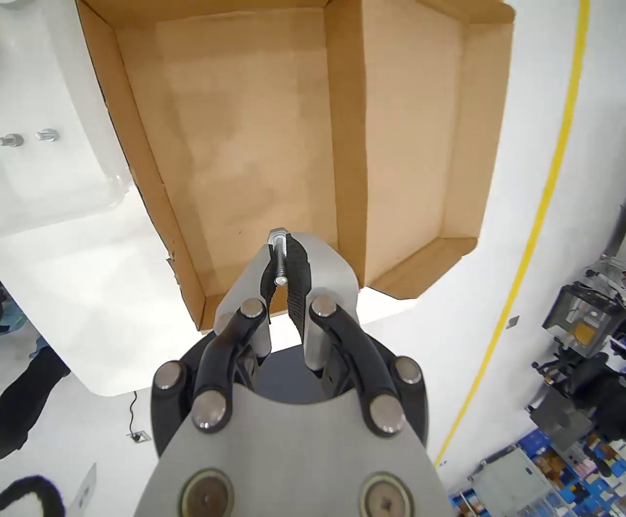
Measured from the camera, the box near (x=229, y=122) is 24 centimeters away.
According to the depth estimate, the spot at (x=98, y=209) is 24 centimeters from the camera.
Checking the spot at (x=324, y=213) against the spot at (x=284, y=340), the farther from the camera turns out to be the spot at (x=284, y=340).
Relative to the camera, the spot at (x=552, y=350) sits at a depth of 262 centimeters.
